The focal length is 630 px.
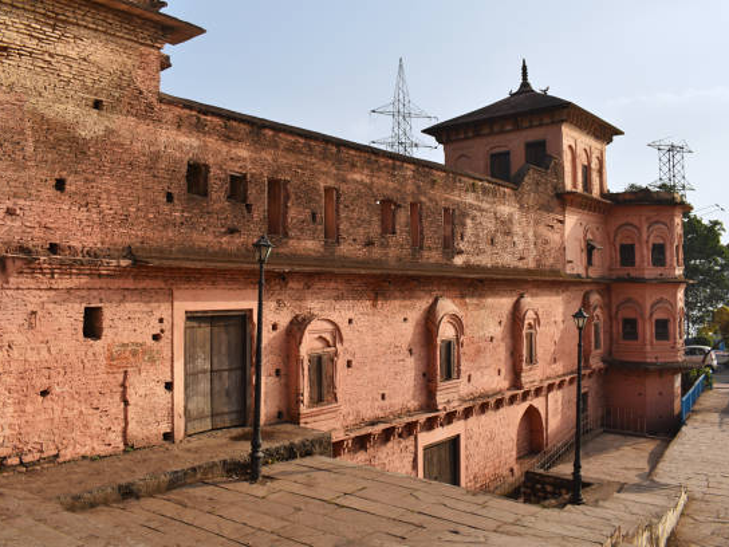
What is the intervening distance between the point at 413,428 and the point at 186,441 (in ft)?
21.1

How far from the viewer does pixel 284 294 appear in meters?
12.3

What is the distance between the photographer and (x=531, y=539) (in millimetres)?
7058

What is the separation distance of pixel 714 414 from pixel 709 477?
10.2 meters

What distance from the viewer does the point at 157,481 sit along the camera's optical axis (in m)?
7.99

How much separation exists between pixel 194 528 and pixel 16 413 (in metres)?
3.42

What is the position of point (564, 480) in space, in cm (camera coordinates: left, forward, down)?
(-545, 1721, 563)

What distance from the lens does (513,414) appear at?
63.9 ft

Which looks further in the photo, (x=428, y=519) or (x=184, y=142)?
(x=184, y=142)

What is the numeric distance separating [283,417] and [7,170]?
658 cm

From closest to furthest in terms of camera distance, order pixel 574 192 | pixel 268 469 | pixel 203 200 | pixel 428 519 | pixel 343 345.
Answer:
pixel 428 519 → pixel 268 469 → pixel 203 200 → pixel 343 345 → pixel 574 192

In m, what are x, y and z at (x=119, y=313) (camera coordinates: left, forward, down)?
(3.80, 9.65, 0.61)

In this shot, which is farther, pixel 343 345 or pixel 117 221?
pixel 343 345

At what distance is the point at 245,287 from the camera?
11525 mm

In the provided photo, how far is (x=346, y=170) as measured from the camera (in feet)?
45.6

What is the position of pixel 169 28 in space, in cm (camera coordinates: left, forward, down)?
(329, 1050, -412)

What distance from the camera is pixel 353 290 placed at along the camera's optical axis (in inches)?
546

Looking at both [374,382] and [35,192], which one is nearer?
[35,192]

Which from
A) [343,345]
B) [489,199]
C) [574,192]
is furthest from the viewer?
[574,192]

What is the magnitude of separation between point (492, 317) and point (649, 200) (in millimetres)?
12268

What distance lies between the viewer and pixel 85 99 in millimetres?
9448

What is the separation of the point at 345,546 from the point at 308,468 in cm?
309

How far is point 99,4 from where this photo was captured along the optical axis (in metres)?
9.52
